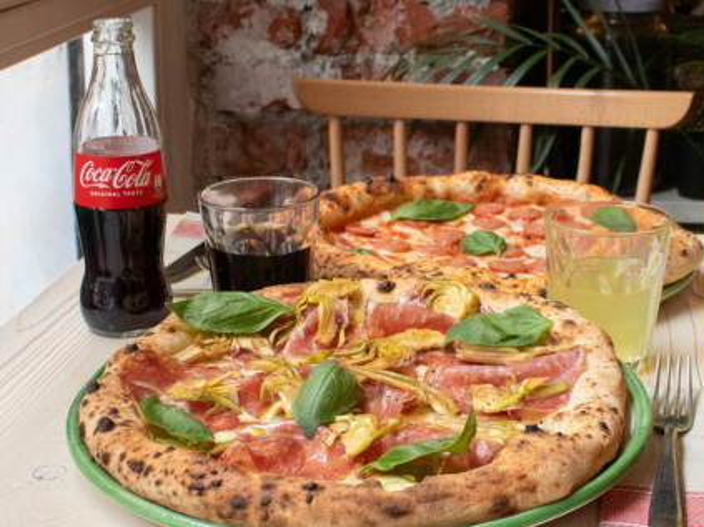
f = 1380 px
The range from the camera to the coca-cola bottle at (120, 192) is 95.1 centimeters.
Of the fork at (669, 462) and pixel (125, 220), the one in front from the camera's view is the fork at (669, 462).
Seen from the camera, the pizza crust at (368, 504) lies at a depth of 68.1 centimeters.
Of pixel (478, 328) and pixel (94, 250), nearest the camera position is pixel (478, 328).
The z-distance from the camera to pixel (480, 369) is 83.1 centimeters.
